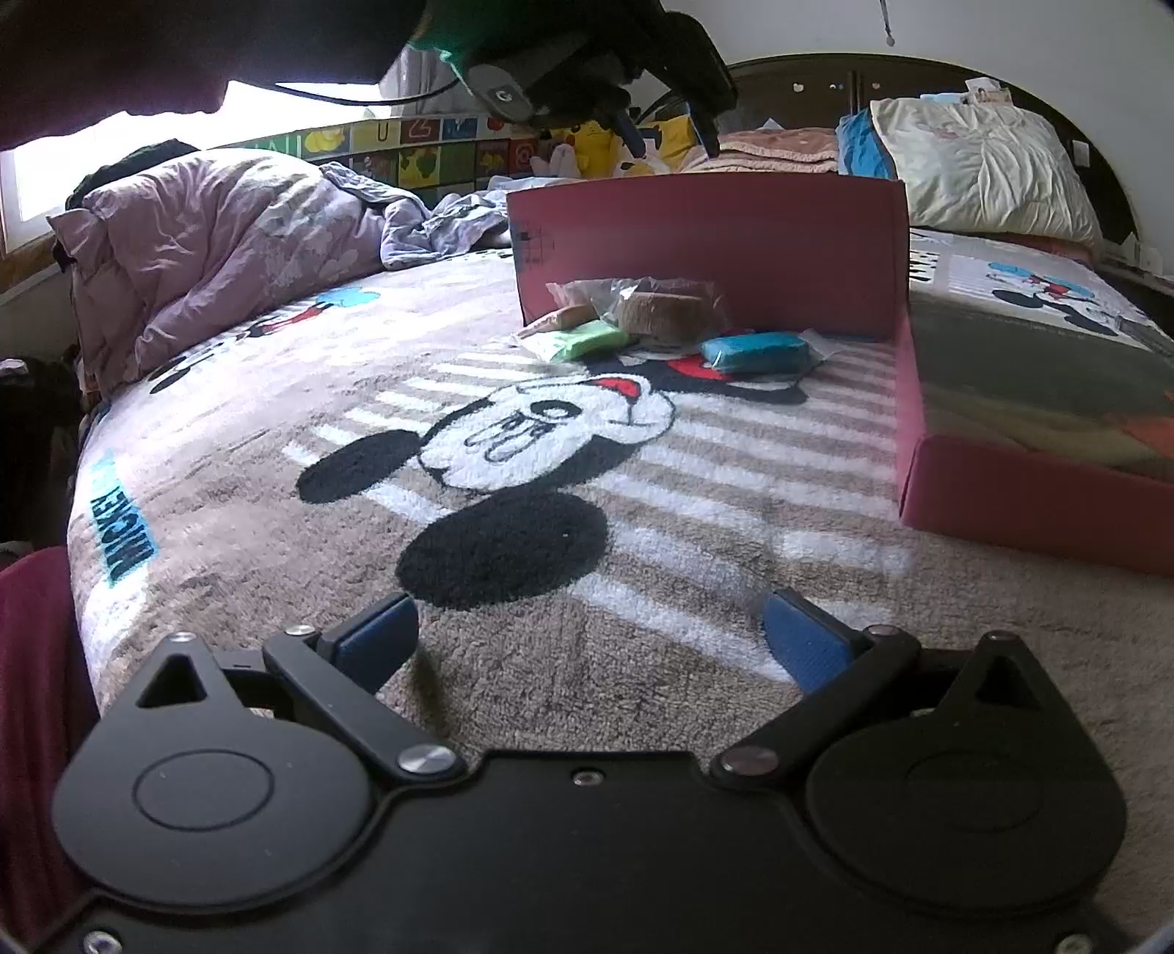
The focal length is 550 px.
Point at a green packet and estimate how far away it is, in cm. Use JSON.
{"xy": [588, 342], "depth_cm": 30.5}
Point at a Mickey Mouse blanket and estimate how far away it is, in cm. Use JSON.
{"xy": [514, 441], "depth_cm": 23.1}
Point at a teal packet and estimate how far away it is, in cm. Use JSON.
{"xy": [756, 353], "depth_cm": 25.3}
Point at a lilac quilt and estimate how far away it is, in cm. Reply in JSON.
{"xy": [221, 250], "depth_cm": 69.5}
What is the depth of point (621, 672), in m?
0.13
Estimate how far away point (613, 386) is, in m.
0.27
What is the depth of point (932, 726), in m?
0.05
